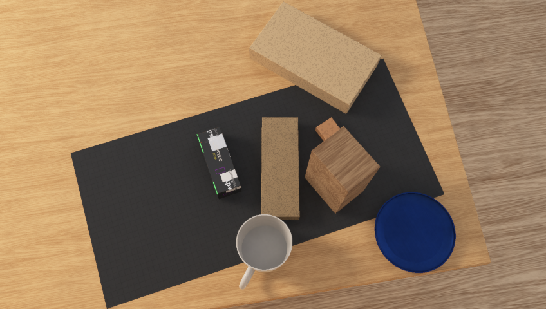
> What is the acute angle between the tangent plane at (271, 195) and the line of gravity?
90 degrees
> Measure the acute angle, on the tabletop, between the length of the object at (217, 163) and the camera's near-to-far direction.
22 degrees
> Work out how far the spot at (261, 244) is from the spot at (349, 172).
9 inches
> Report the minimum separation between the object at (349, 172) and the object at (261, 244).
4 inches
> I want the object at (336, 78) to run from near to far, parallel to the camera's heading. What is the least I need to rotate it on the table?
60 degrees
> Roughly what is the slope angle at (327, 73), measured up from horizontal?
0 degrees
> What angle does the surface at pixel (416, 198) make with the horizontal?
25 degrees
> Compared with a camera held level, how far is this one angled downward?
72 degrees
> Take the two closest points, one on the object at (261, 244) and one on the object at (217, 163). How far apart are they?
3 inches
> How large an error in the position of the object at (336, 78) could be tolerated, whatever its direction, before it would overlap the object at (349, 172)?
4 inches
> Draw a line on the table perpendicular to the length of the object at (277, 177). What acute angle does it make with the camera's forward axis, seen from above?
90 degrees
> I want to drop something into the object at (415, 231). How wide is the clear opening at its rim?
5 inches
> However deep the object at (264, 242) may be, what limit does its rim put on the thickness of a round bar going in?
3 inches
